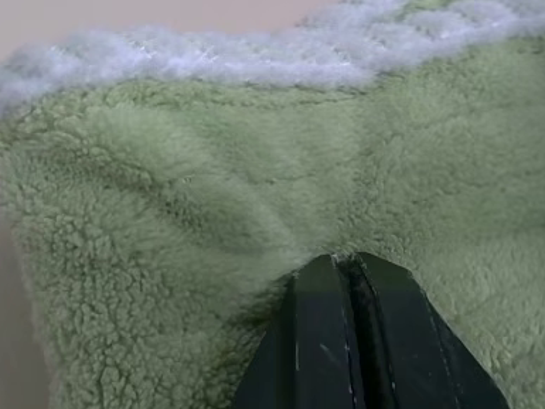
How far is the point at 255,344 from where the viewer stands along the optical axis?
0.274 ft

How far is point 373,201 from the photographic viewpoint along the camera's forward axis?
100mm

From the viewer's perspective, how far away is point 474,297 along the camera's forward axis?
9.2cm

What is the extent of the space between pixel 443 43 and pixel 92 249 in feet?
0.262

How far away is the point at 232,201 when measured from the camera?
91mm

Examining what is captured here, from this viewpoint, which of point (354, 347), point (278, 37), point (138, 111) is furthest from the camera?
point (278, 37)

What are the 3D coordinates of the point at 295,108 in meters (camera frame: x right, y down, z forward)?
(0.004, -0.018, 0.104)

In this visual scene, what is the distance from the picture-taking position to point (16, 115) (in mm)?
86

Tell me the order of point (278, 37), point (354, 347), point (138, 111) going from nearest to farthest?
1. point (354, 347)
2. point (138, 111)
3. point (278, 37)

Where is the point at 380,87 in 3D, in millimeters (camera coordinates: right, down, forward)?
(21, -23, 109)

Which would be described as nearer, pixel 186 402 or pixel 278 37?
pixel 186 402

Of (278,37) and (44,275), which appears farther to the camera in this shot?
(278,37)

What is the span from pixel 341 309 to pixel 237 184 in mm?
29

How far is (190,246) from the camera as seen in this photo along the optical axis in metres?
0.086

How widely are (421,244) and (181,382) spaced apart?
4.8 centimetres

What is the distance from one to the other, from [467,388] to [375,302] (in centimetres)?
1.7

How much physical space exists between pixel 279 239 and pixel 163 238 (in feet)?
0.063

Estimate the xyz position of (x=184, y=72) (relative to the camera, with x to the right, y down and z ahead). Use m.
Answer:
(-0.015, -0.023, 0.098)

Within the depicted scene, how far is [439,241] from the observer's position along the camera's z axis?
0.099 metres

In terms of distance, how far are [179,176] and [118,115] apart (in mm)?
13

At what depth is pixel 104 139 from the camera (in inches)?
3.37

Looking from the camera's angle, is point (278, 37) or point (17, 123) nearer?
point (17, 123)

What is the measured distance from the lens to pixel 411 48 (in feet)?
0.372
